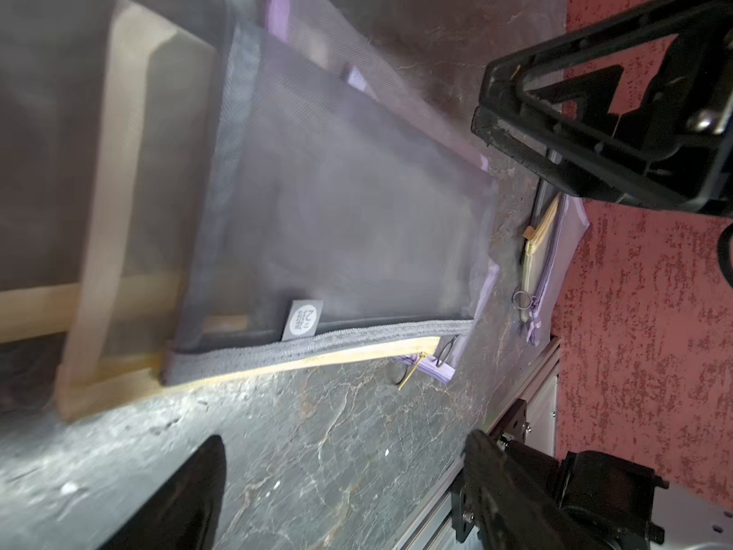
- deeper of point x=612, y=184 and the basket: Basket not visible.
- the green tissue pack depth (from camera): Not found.
- the small grey label camera distance: 6.3 inches.
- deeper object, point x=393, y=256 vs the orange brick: Not in this picture.
- point x=364, y=275 distance from viewpoint: 7.6 inches.
